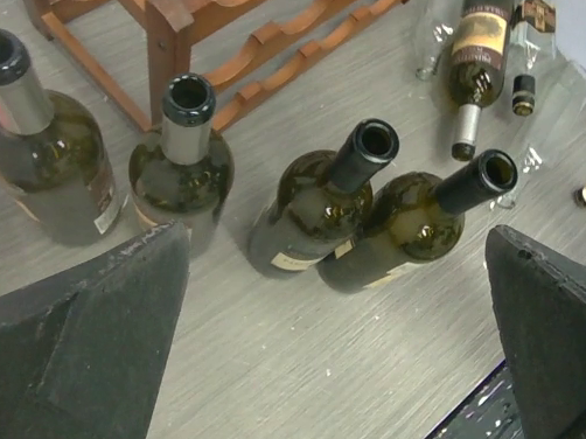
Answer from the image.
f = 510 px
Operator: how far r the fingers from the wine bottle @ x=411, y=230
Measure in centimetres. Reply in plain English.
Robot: 23.5 cm from the fingertips.
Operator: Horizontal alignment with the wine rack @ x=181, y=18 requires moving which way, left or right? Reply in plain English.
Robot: left
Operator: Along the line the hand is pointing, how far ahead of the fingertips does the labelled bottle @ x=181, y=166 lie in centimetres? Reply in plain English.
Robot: Around 13.1 cm to go.
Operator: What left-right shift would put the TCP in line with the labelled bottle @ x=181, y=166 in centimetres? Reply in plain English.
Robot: From here, 10.3 cm left.
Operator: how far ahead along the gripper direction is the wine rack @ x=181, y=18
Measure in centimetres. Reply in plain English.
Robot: Around 18.9 cm to go.
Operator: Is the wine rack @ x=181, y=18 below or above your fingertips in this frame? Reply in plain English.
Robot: In the frame, the wine rack @ x=181, y=18 is above the fingertips.
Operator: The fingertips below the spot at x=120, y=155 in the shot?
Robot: Yes.
